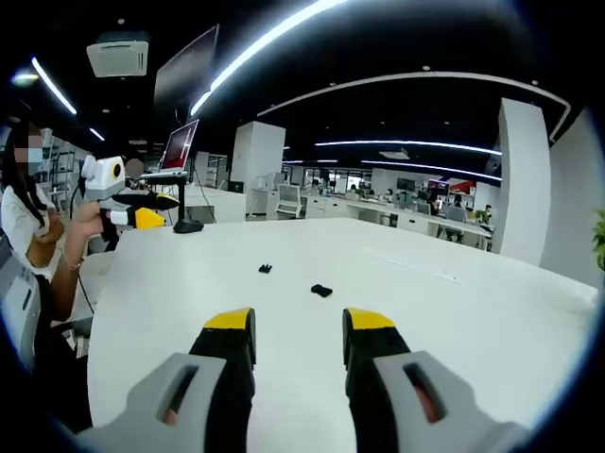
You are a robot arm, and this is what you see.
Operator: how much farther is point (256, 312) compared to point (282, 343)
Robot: 4.9 cm
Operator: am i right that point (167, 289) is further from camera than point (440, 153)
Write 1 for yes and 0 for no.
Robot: 0
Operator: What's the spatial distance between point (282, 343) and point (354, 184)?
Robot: 532.1 cm
